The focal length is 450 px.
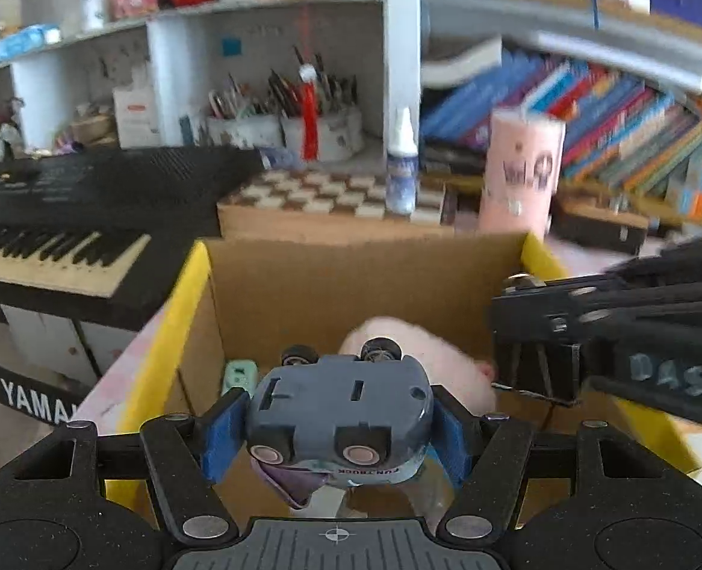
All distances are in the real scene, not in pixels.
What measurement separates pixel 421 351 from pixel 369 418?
0.149 metres

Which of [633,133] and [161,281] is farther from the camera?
[633,133]

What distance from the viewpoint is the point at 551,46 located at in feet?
1.630

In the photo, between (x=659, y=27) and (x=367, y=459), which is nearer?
(x=367, y=459)

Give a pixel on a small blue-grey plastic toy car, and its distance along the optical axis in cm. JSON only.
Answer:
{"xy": [338, 414], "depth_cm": 11.8}

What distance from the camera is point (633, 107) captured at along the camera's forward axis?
535 millimetres

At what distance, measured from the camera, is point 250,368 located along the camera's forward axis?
32.4 cm

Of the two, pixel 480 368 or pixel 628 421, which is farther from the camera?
pixel 480 368

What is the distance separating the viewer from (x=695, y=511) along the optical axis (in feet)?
0.170

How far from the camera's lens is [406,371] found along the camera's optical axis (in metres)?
0.131

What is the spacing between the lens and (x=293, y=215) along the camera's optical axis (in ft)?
1.635

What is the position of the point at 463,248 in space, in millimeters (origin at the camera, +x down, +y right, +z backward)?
(-25, 76, -297)

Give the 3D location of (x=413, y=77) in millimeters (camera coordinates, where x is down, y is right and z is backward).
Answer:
(-260, 80, -518)

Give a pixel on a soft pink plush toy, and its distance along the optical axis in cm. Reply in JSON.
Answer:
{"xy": [434, 354], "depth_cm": 26.4}

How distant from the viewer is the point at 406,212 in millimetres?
488

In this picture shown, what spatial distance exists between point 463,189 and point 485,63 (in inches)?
6.98

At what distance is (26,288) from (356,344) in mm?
433

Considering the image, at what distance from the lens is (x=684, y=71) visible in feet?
1.784

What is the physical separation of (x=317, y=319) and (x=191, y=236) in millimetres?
243

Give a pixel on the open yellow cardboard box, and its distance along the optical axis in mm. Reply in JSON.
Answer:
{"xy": [169, 336], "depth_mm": 211}
